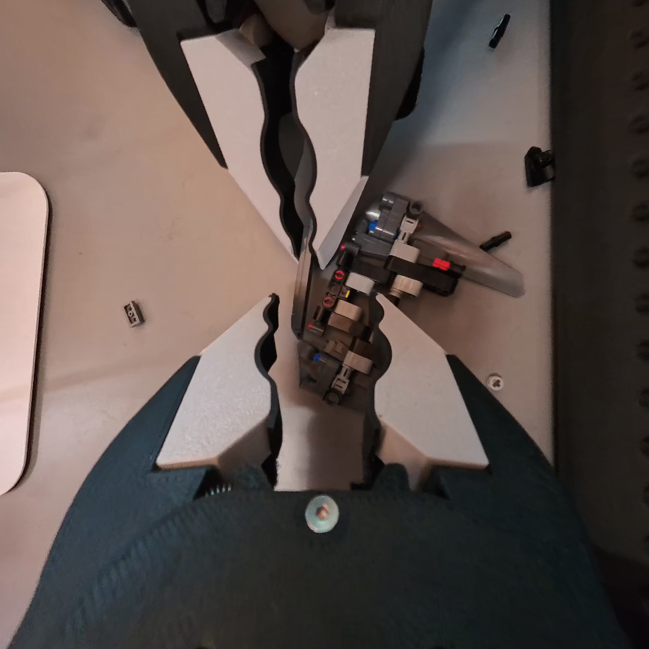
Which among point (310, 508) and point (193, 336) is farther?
point (193, 336)

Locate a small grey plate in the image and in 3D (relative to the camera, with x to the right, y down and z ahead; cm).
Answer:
[134,313], at (-12.3, -0.7, 17.6)

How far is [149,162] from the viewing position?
0.613 ft

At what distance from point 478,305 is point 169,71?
17.4 centimetres

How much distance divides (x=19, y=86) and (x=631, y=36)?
0.385m

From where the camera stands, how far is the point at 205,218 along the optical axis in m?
0.180

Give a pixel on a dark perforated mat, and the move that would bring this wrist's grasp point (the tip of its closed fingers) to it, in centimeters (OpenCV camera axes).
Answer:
(604, 281), offset (13.5, -0.6, -2.0)

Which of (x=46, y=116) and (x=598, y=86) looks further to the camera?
(x=46, y=116)

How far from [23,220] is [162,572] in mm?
265

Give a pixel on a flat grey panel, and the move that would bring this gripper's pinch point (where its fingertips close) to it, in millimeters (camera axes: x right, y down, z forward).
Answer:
(300,291), offset (-14, -3, 3)

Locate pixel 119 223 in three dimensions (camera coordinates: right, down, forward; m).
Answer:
(-0.141, -0.069, 0.187)

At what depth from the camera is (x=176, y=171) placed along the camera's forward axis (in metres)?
0.184

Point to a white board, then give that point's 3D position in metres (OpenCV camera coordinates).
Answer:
(21,316), at (-0.210, -0.006, 0.189)

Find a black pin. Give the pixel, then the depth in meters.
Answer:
[495, 240], 0.153 meters

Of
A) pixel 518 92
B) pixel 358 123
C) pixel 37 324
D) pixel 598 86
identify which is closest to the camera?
pixel 358 123

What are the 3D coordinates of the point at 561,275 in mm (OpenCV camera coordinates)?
(127, -26, 146)

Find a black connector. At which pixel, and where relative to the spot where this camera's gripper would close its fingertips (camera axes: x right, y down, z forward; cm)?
(539, 165), offset (11.9, -7.3, -0.1)

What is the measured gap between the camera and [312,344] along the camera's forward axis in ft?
0.516

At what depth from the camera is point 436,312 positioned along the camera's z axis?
0.159 meters

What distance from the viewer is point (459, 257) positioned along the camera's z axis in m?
0.152

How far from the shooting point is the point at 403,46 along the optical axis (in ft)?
0.253

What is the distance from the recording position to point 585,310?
0.136m

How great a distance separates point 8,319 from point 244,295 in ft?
0.558
